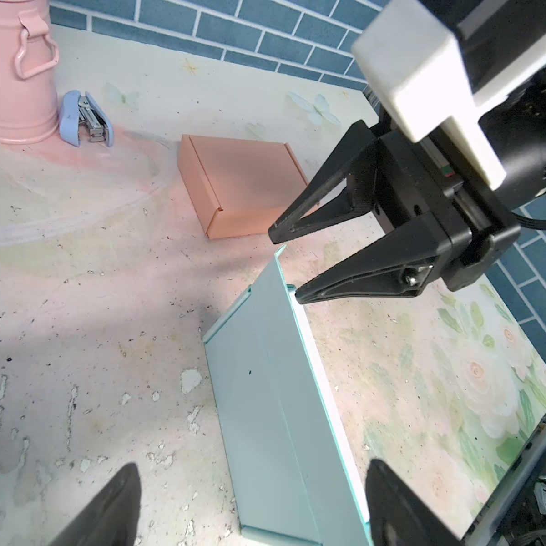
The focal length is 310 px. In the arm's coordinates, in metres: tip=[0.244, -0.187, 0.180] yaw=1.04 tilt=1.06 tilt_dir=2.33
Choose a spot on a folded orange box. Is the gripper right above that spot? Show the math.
Folded orange box: pixel (241, 189)
Going straight down, the gripper lands at: (147, 486)
Gap right in the image ≈ 0.053 m
Gap up in the image ≈ 0.269 m
Image right, in the arm's axes = (cos(yaw), sin(yaw)) = (cos(1.04), sin(1.04)) = (0.506, 0.862)
Image up, in the arm's axes = (-sin(yaw), cos(yaw)) = (-0.862, 0.506)
Move = gap right × image right + gap up × image up = 0.053 × (0.506, 0.862) + 0.269 × (-0.862, 0.506) = (-0.205, 0.182) m
Target = tip + move = (0.244, -0.187) + (-0.205, 0.182) = (0.039, -0.005) m
Length of the move = √((-0.205)² + 0.182²) = 0.274 m
Lined up (within 0.02 m)? 0.274 ≥ 0.02, so no
